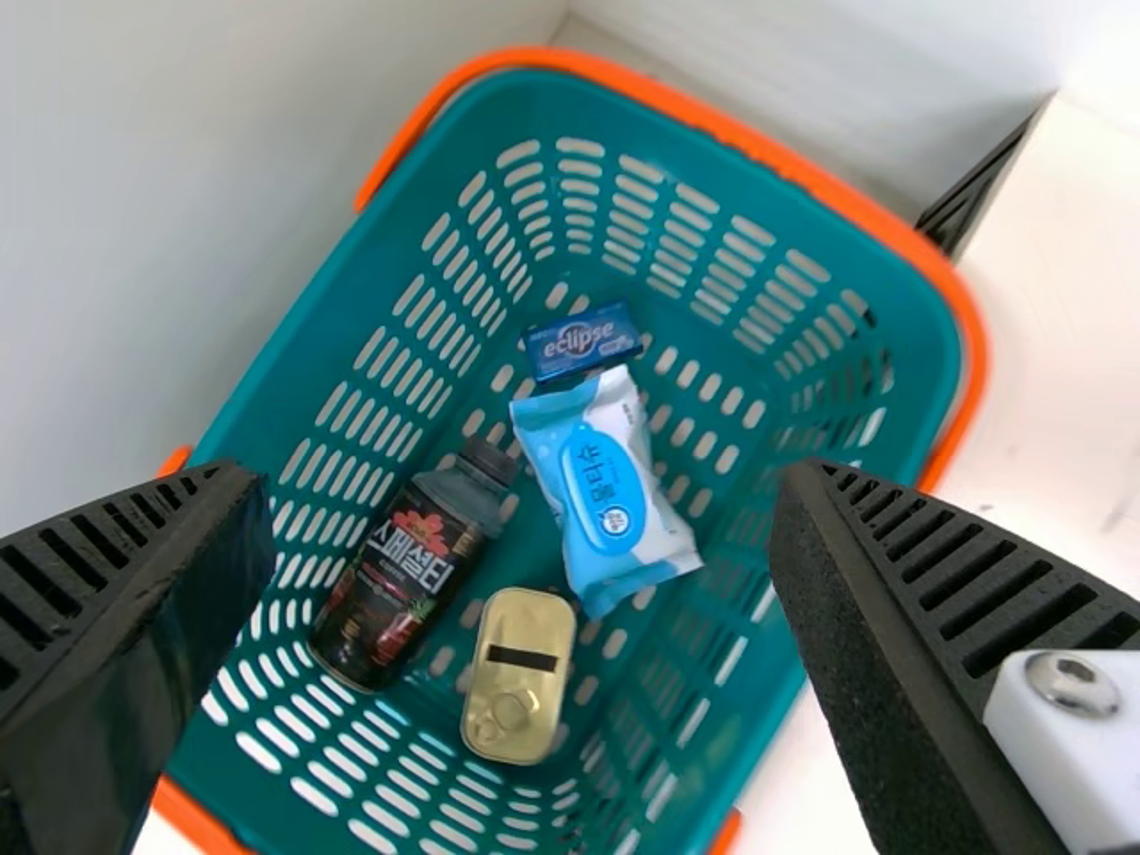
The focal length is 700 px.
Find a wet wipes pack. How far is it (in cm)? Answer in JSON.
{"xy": [610, 483], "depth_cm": 42.0}
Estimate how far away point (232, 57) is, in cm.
29.2
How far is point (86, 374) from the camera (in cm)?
31.6
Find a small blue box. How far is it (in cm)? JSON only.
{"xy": [583, 339], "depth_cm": 47.0}
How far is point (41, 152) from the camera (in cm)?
24.8
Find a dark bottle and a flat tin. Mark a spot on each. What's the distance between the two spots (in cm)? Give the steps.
Dark bottle: at (408, 563), depth ≈ 40.6 cm
Flat tin: at (519, 674), depth ≈ 41.5 cm
Offset in the image plane ≈ 9.3 cm
Depth offset = 41.5 − 40.6 = 0.9 cm
Total distance = √(offset in the image plane² + depth offset²) = √(9.3² + 0.9²) = 9.3 cm
